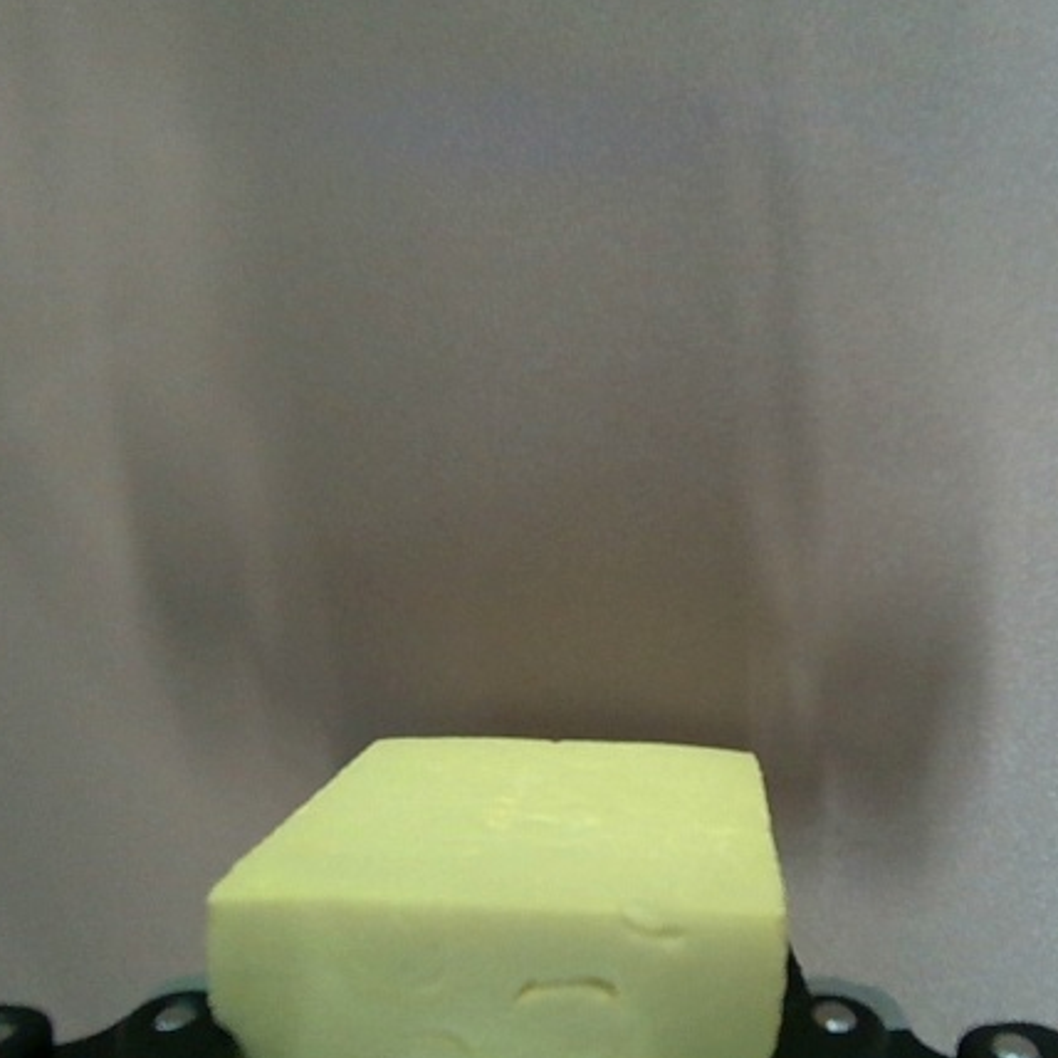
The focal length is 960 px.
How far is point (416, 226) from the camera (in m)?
0.157
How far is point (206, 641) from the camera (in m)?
0.184
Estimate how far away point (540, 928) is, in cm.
9.7
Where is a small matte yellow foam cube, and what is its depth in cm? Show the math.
Position in the image: (498, 957)
Edge pixels: (211, 956), (784, 956)
Apparent size = 784 - 211 = 573 px
Actual size ≈ 6.0 cm
Distance = focal length × actual size / apparent size = 960 × 6.0 / 573 = 10.1 cm
